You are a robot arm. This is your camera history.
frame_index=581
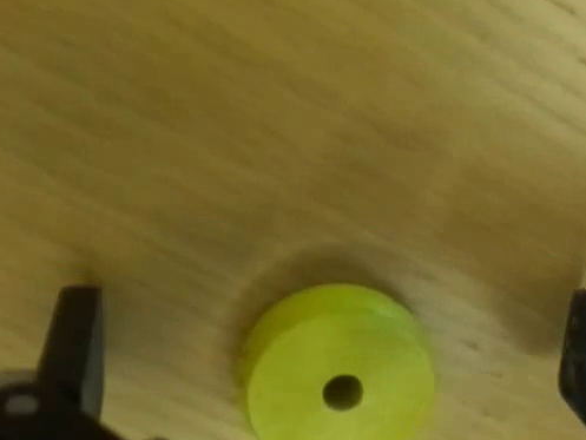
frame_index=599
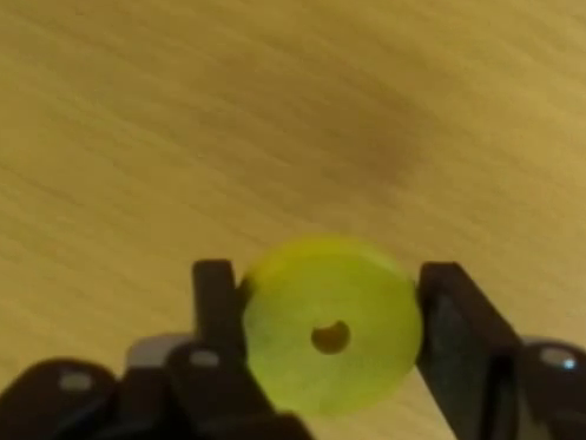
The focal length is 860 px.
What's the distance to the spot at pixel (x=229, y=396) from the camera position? 11.7 cm
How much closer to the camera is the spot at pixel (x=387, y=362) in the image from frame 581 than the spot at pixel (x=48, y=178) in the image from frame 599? 4.6 cm
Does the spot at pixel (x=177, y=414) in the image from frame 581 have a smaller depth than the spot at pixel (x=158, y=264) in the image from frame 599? Yes
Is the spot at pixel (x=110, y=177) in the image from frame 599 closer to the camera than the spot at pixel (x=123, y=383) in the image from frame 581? No
